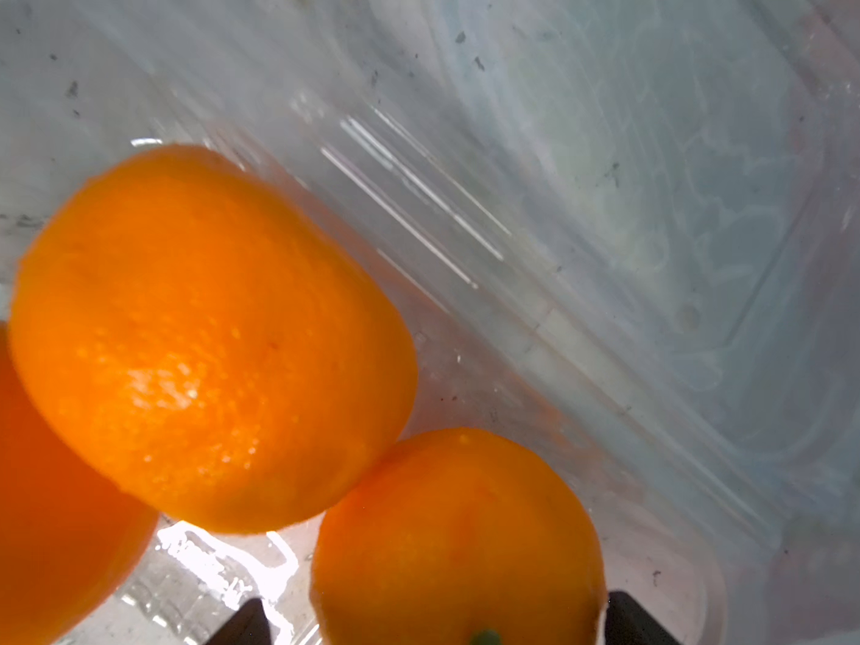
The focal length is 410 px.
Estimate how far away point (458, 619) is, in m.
0.084
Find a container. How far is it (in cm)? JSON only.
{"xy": [661, 206], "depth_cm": 14.3}
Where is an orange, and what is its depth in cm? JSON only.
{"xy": [458, 595], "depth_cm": 8.4}
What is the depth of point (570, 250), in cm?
14.2
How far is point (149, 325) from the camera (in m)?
0.066
